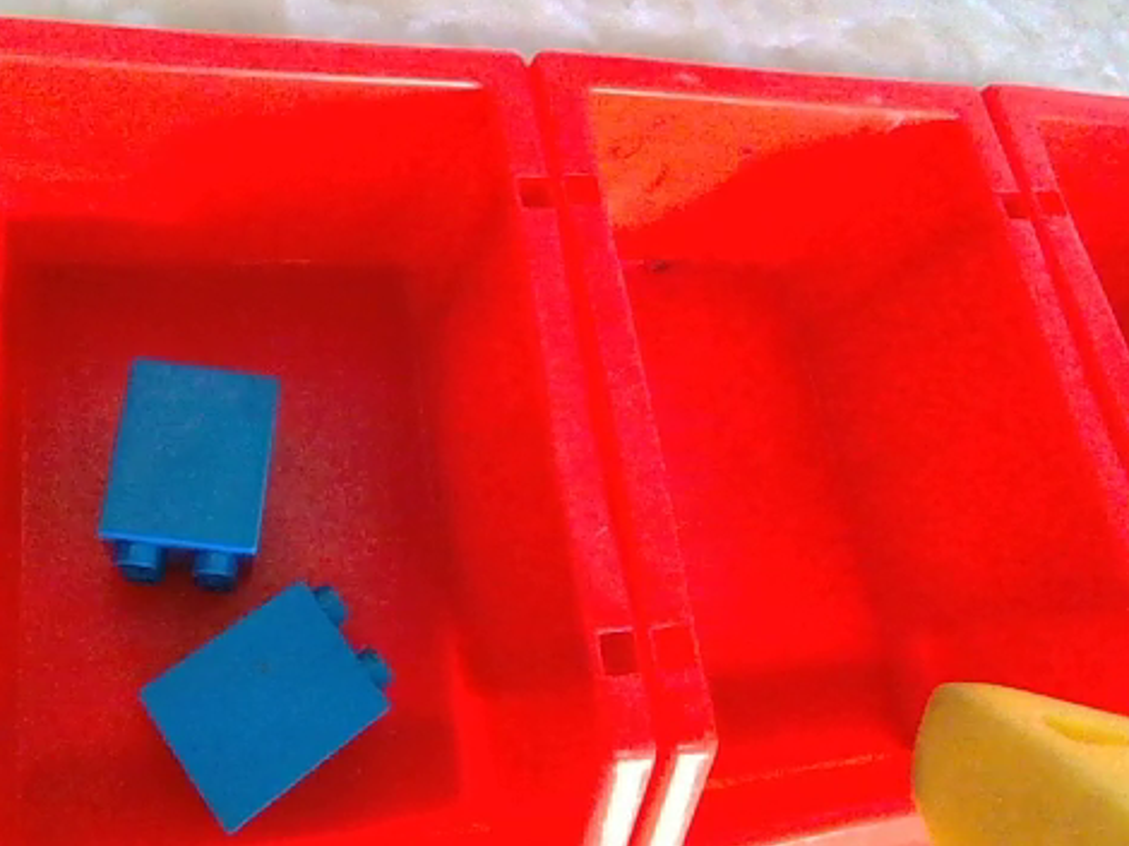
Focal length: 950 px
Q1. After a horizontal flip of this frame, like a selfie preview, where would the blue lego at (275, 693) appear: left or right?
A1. right

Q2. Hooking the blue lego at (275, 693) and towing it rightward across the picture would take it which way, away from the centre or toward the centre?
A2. toward the centre

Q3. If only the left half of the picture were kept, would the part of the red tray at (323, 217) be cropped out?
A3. no

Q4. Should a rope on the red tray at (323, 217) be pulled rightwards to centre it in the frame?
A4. yes

